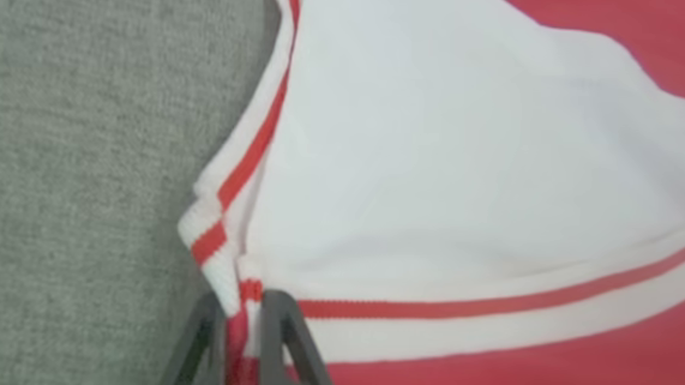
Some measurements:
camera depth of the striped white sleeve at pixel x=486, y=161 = 17 centimeters.
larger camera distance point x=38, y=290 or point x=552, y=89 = Point x=552, y=89.
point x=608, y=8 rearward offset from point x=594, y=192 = 6 centimeters.
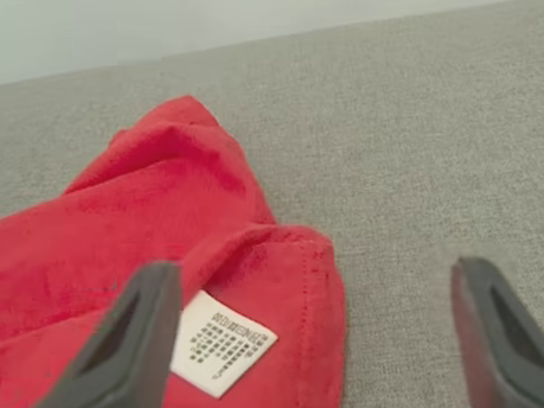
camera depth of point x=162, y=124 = 29 centimeters.
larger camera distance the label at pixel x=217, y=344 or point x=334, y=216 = Point x=334, y=216.
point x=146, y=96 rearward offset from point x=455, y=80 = 6 centimeters.
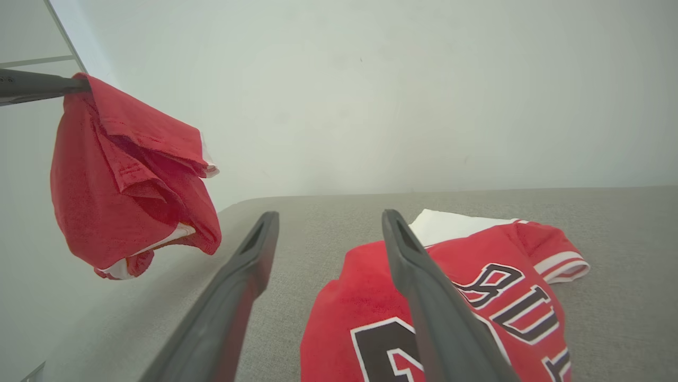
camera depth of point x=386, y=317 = 16 centimeters.
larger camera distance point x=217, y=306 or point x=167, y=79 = Point x=167, y=79.
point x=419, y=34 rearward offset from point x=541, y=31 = 8 centimeters.
